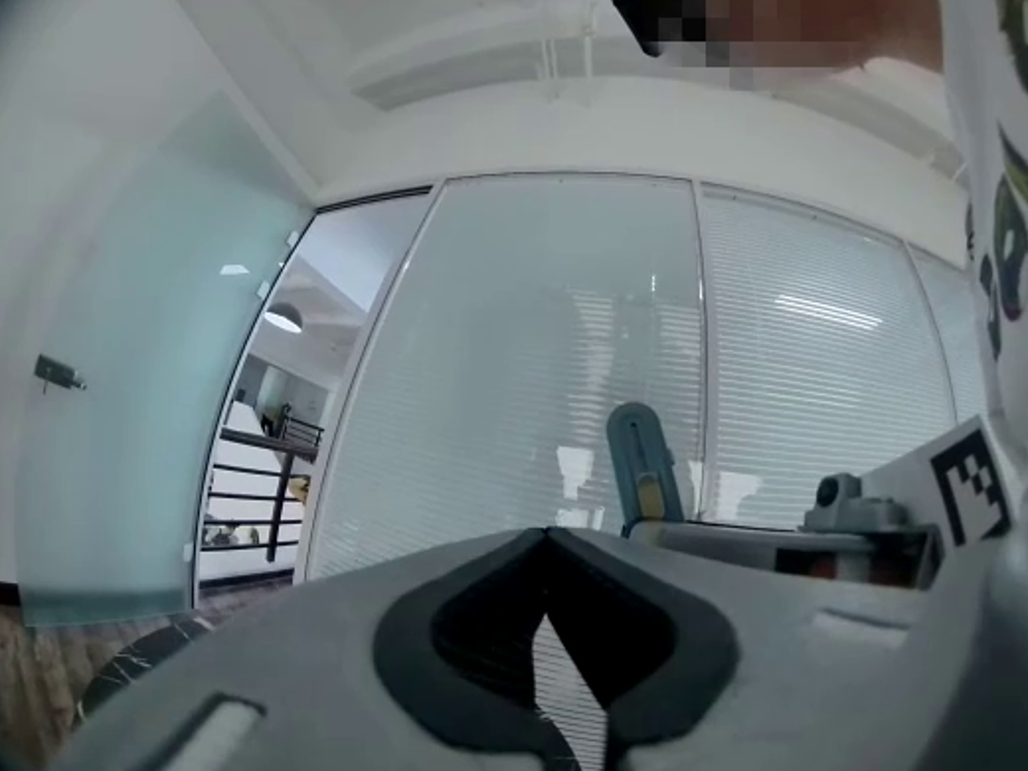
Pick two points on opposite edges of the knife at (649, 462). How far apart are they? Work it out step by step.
True size ≈ 3.0 cm
Opposite edges: (613, 471), (671, 458)
Apparent size = sqrt((671 - 613)^2 + (471 - 458)^2) = 59 px
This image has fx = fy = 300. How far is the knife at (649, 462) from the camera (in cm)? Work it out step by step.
Depth = focal length * true size / apparent size = 300 * 3.0 / 59 = 15.3 cm
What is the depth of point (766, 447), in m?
0.697
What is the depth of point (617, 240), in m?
0.973
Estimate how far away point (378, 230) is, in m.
1.515
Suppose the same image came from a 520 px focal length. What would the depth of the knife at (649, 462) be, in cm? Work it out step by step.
Depth = focal length * true size / apparent size = 520 * 3.0 / 59 = 26.4 cm
